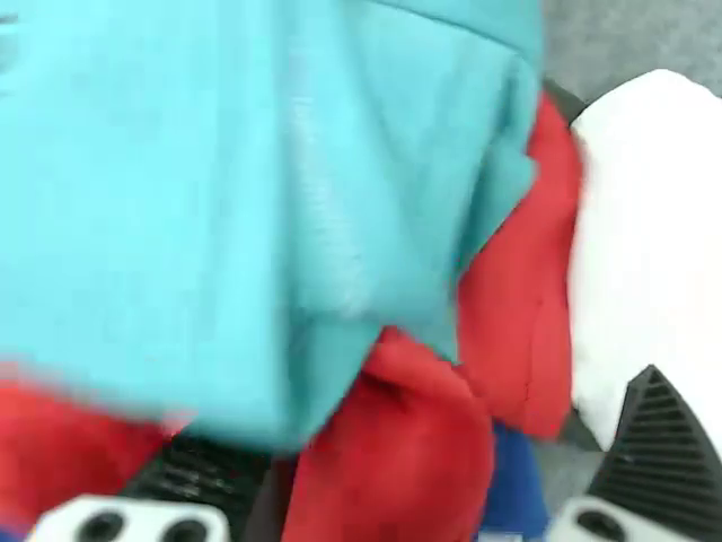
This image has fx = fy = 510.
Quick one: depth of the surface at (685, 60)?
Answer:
178 mm, roughly.
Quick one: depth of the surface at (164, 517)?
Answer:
72 mm, roughly.
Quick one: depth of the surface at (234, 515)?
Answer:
79 mm, roughly.
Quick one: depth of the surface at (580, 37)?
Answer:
179 mm, roughly.
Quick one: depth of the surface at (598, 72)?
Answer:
181 mm, roughly.
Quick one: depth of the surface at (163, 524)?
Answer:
71 mm, roughly.
